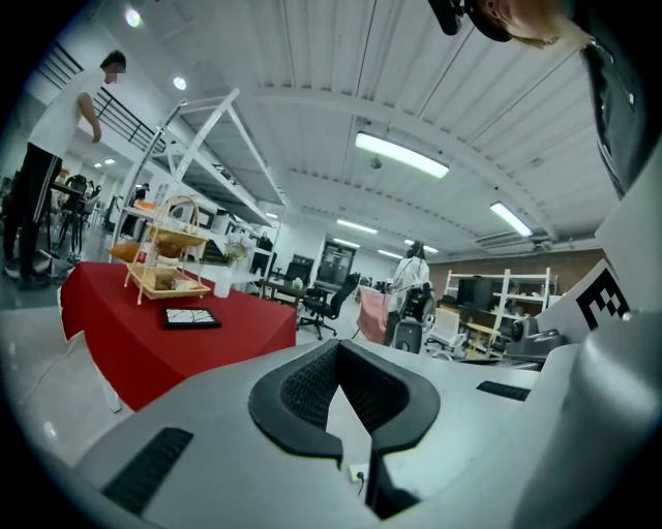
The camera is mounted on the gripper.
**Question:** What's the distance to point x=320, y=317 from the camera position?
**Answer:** About 109.7 in from the camera.

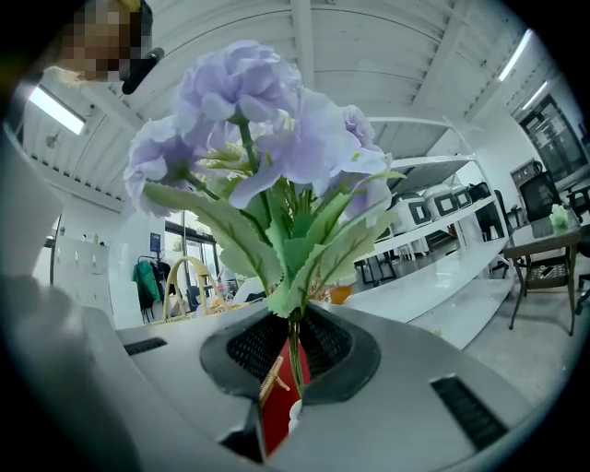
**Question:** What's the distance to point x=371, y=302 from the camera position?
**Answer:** About 31.9 in from the camera.

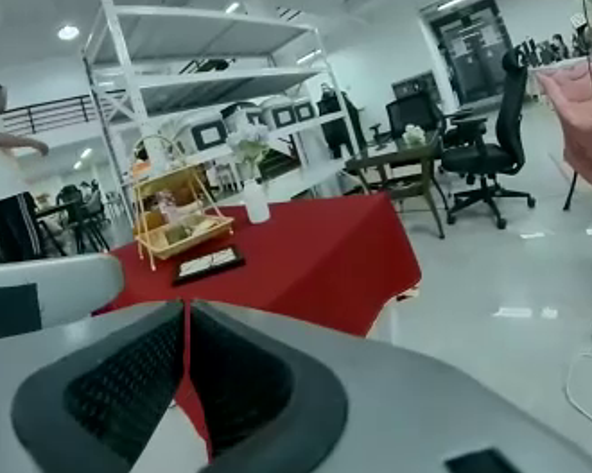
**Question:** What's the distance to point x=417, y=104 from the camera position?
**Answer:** About 106.5 in from the camera.

